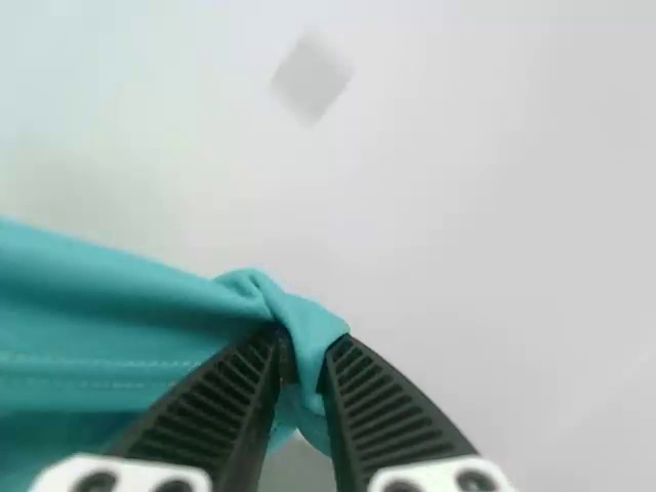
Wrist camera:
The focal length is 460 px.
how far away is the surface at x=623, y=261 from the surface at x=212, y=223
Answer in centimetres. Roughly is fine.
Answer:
They're about 44 centimetres apart.
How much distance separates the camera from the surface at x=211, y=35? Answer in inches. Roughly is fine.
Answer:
The surface at x=211, y=35 sits about 16 inches away.
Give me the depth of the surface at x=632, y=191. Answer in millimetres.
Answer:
Around 465 millimetres.
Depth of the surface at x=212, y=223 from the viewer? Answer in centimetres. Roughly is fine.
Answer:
Around 49 centimetres.
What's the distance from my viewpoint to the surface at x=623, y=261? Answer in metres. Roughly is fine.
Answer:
Close to 0.50 metres.
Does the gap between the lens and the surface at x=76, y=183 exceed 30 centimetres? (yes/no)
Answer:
Yes.
